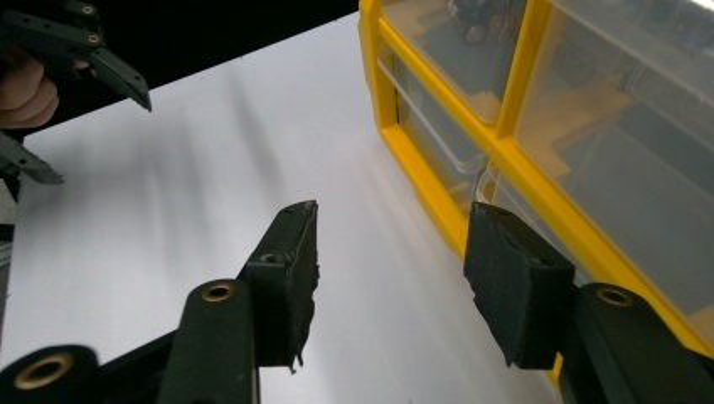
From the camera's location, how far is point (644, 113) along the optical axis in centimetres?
9.8

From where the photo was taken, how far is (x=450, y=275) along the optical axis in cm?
25.6

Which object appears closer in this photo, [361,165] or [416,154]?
[416,154]

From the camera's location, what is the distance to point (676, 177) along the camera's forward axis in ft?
0.318

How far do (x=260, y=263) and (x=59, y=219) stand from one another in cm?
37.9

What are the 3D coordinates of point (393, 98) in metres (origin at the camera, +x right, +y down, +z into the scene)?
(0.029, -0.081, 0.283)

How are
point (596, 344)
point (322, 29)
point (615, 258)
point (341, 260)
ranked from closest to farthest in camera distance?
point (596, 344), point (615, 258), point (341, 260), point (322, 29)

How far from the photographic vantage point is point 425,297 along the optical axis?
25.1cm

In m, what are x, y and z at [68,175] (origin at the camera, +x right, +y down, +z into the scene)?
(-0.297, -0.028, 0.374)

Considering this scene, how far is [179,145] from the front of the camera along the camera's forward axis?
37.2 cm

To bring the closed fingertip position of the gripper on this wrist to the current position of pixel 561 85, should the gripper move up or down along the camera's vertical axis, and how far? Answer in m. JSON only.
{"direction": "up", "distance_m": 0.047}

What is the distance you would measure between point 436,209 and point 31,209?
39.1 cm

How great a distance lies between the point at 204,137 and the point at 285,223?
0.322 metres

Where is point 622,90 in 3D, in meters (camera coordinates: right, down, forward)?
(0.075, -0.032, 0.102)

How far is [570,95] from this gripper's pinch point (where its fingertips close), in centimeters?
7.5

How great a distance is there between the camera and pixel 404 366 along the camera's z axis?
23.0 centimetres

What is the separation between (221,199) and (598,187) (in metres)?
0.287

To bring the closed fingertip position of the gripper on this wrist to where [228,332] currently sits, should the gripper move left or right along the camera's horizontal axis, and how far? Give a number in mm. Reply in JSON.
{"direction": "left", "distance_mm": 29}

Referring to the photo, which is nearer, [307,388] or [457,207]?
[307,388]

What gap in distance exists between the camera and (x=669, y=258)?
0.356 ft

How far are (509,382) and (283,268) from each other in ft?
0.662

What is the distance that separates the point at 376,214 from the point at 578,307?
0.742 ft

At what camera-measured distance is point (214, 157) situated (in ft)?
1.164

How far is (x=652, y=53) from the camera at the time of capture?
80 mm

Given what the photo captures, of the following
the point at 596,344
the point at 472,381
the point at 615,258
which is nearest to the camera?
the point at 596,344

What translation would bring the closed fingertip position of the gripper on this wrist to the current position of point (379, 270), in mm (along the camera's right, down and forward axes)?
(8, 41, 155)

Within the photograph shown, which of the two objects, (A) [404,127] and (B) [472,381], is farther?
(A) [404,127]
